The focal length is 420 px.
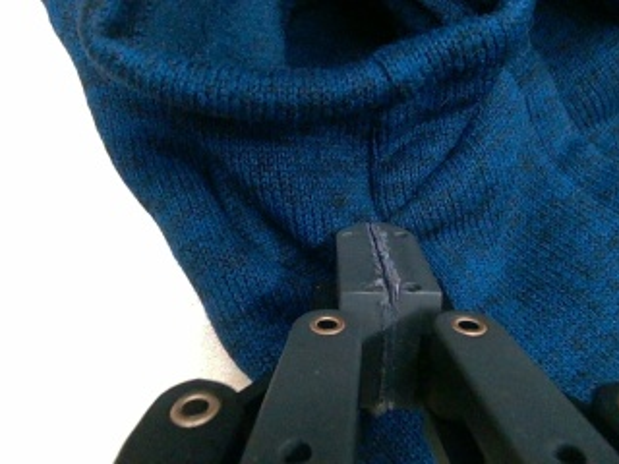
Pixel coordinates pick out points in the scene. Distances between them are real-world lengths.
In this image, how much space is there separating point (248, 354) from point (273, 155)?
0.160 feet

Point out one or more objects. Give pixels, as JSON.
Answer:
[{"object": "knit", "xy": [523, 145]}]

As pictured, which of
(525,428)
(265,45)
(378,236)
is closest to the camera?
(525,428)

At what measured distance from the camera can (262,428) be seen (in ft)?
0.171

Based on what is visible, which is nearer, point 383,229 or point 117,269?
point 383,229

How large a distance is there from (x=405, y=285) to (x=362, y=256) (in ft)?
0.043

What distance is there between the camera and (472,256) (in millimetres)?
133

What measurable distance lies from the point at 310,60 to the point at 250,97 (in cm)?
7.8

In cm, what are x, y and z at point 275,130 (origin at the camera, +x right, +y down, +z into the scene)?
(-0.8, -2.4, 9.8)

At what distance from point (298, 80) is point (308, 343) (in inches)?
2.25

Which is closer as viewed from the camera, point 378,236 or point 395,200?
point 378,236

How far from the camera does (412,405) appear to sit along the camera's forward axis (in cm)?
8.4

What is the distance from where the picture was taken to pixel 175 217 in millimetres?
112

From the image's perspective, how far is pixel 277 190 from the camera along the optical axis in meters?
0.104

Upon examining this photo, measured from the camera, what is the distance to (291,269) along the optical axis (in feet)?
0.361

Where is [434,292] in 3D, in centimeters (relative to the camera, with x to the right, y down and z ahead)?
(2.4, 1.1, 7.8)

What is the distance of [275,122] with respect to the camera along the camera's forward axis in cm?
9.6

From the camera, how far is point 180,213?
0.367 ft
